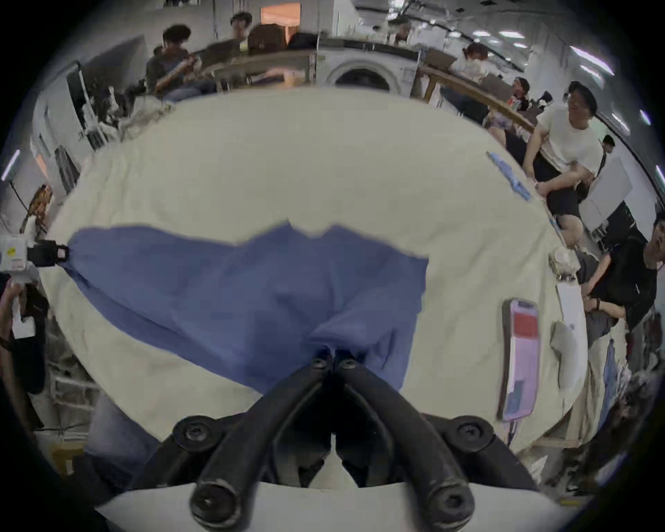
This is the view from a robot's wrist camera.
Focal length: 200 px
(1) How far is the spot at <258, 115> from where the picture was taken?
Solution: 0.394 m
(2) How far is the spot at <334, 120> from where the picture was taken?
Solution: 0.379 m
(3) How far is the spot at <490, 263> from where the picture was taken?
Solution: 0.223 m
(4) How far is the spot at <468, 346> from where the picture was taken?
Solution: 0.172 m
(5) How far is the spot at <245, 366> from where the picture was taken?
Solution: 0.138 m
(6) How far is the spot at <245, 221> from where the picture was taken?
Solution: 0.225 m
